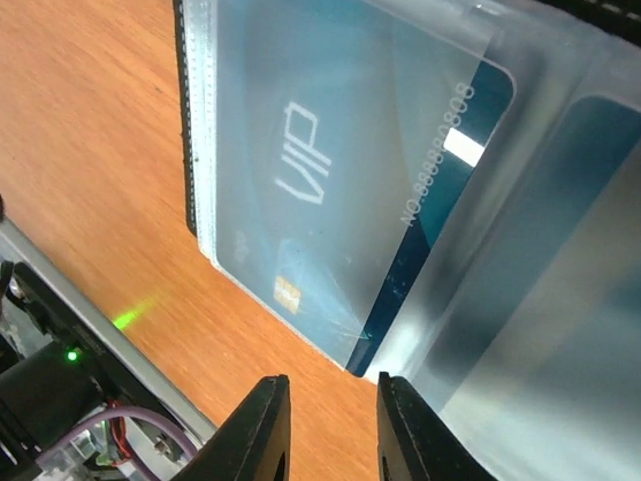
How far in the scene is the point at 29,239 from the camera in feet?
1.107

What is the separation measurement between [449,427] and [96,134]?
0.500ft

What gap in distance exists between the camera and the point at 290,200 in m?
0.097

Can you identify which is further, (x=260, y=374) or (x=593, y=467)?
(x=260, y=374)

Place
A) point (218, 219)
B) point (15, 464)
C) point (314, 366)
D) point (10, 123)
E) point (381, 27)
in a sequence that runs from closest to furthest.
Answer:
1. point (381, 27)
2. point (218, 219)
3. point (314, 366)
4. point (10, 123)
5. point (15, 464)

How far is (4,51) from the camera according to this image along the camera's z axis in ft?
0.590

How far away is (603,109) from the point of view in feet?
0.168

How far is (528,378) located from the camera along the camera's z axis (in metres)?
0.080

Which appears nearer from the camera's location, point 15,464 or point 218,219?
point 218,219

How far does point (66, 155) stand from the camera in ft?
0.642

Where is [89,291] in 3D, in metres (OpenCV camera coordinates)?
(-0.151, 0.033, 0.297)

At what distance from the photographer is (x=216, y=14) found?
0.269ft

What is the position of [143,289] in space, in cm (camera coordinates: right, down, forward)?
(-8.7, 2.4, 22.5)

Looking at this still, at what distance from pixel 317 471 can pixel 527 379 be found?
0.498ft

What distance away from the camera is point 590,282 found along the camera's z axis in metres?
0.063

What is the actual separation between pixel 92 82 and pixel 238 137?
3.23 inches

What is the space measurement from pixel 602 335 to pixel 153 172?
13.6 cm

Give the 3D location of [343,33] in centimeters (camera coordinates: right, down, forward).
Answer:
(0.3, -3.1, 6.8)

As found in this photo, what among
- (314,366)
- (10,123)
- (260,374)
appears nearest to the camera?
(314,366)

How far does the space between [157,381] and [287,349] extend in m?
0.182

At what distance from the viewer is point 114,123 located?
153mm

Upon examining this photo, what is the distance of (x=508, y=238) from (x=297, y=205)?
0.044 meters

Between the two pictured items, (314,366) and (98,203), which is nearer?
(314,366)
